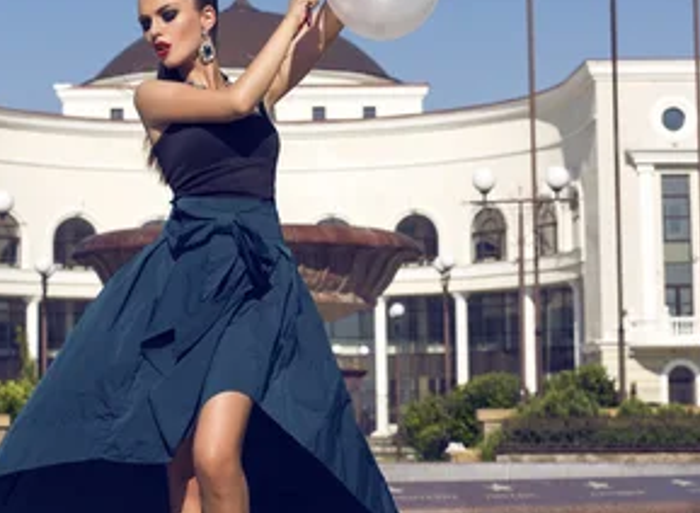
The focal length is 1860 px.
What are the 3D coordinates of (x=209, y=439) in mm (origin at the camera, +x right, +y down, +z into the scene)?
(-326, 424, 4321)

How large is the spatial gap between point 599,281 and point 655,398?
156 inches

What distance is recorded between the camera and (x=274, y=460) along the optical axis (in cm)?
483

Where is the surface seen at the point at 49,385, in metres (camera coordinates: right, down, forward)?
(-0.73, 0.31, 4.49)

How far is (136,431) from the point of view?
4360 millimetres

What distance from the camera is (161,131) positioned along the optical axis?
15.6 feet

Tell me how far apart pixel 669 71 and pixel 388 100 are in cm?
1683

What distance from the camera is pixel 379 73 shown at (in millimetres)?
74790

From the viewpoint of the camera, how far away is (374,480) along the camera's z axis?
4626mm

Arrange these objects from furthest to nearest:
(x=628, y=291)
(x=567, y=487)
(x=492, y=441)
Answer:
(x=628, y=291)
(x=492, y=441)
(x=567, y=487)

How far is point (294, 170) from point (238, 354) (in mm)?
61862

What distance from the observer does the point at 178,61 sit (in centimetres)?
476

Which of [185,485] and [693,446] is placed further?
[693,446]

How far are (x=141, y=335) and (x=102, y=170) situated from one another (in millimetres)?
61263

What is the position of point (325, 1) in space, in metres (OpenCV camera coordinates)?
(-0.07, -0.70, 5.05)

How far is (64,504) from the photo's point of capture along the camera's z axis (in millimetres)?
4761

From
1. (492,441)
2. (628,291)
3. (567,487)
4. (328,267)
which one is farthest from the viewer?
(628,291)

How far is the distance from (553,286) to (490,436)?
31749 millimetres

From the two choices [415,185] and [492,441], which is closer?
[492,441]

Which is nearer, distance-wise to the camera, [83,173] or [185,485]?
[185,485]

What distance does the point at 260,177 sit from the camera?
15.4ft

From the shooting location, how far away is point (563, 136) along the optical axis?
62389 mm

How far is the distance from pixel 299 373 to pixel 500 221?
60141 millimetres
